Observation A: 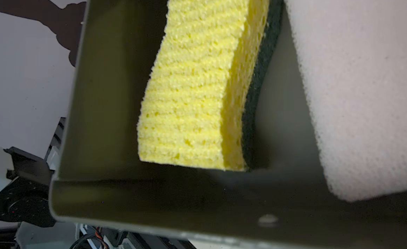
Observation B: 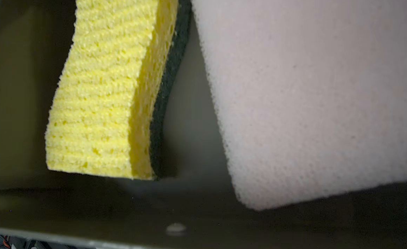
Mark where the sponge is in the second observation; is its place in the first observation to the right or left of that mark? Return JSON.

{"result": "right"}

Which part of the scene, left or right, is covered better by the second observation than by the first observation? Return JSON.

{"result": "right"}

